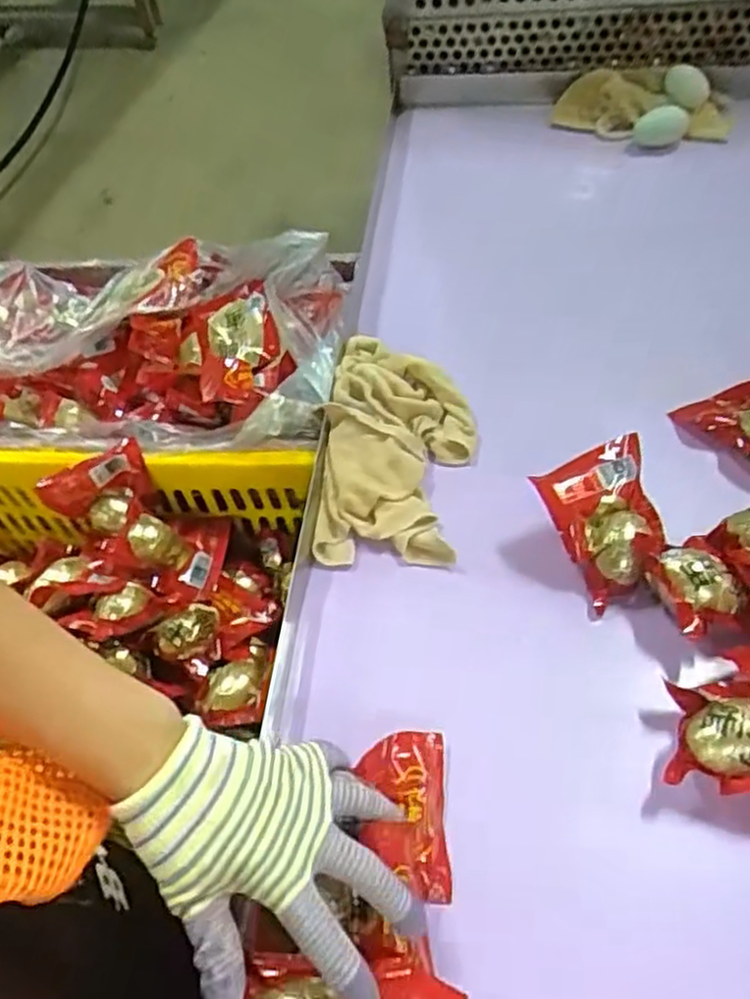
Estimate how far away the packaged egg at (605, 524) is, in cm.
55.5
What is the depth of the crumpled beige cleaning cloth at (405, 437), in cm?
63.6
